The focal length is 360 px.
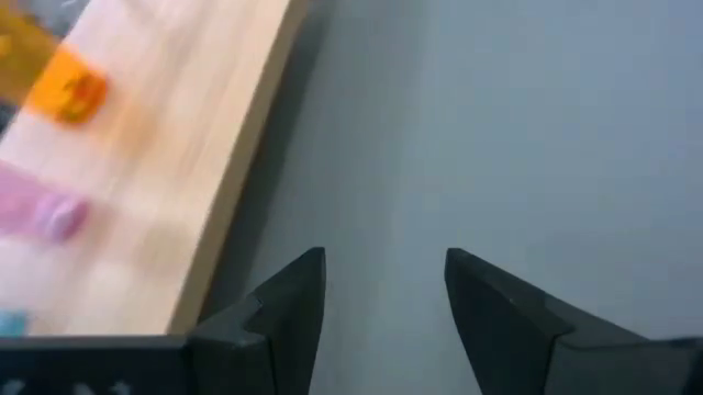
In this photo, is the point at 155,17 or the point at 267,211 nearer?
the point at 267,211

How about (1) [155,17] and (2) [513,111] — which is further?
(1) [155,17]

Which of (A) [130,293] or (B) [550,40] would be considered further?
(B) [550,40]

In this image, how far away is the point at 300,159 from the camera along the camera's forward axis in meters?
0.19

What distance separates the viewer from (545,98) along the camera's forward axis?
0.15 meters

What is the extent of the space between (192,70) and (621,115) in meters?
0.19

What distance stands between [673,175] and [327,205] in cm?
13.5

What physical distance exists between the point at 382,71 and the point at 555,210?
111mm

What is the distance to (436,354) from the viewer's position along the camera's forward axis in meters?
0.13

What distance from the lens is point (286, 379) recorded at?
0.221 feet

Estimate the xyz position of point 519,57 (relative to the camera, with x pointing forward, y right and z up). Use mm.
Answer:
(166, 77, 67)

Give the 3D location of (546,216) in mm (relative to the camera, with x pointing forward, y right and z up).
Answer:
(135, 73, -6)

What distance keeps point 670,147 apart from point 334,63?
0.16m

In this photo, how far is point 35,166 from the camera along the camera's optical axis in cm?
19.1

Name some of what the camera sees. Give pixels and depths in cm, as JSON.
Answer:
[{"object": "orange bottle", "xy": [67, 89], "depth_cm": 18.9}]

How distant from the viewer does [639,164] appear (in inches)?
5.15

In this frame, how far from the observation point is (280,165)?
0.630 feet

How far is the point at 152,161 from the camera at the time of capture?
0.16 meters
